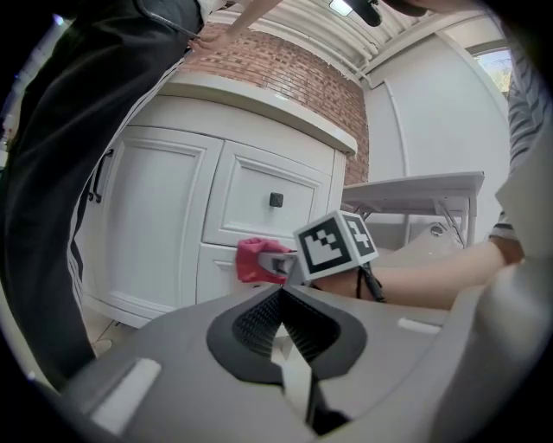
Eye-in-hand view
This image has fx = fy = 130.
| range to the cloth located at x=248, y=261 (centimetres) | 25.3 |
| measured distance the cloth located at x=248, y=261 to the cabinet located at x=164, y=216 (centimetres) | 19.6 |
| depth of the point at x=283, y=157 (centimetres) | 29.5 |
